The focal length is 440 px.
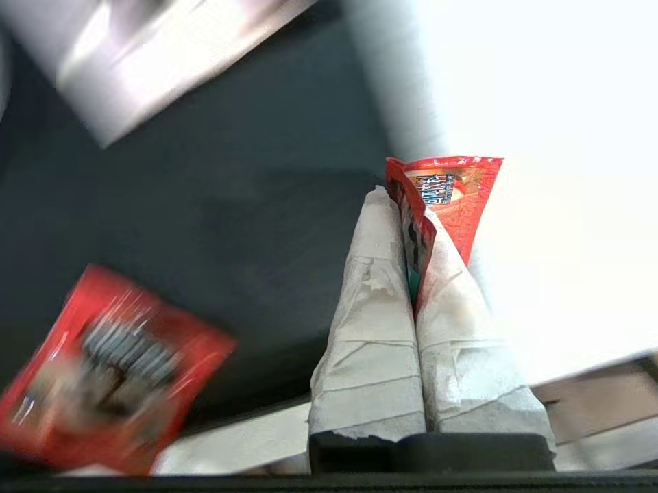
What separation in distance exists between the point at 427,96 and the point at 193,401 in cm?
17.8

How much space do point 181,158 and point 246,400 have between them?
0.398 ft

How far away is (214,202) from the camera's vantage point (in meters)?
0.178

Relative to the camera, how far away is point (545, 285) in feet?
0.633

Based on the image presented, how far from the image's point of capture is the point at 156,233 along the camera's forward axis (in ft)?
0.605

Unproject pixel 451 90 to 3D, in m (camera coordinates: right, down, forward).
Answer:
(0.046, -0.058, 0.161)

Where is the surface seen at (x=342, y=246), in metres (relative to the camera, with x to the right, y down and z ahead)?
(0.006, 0.000, 0.185)

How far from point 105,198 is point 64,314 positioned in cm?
6.1

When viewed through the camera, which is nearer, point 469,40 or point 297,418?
point 469,40

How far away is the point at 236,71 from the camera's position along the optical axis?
15.8 cm

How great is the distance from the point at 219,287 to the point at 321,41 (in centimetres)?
10.8

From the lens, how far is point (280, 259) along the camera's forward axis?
0.618 feet

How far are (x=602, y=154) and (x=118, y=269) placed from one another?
0.668 ft

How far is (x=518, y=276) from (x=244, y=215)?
0.122 m

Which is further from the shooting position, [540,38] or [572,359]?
[572,359]

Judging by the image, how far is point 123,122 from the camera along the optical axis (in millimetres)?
166

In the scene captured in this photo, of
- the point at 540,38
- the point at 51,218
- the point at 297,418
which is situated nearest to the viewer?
the point at 540,38

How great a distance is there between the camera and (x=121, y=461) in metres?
0.235

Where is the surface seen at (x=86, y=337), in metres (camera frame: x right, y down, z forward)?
(-0.107, 0.041, 0.206)

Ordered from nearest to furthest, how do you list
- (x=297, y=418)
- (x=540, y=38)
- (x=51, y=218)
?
(x=540, y=38) < (x=51, y=218) < (x=297, y=418)

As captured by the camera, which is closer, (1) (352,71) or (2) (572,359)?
(1) (352,71)

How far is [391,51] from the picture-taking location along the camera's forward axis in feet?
0.511

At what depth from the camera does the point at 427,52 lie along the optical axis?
0.156 m
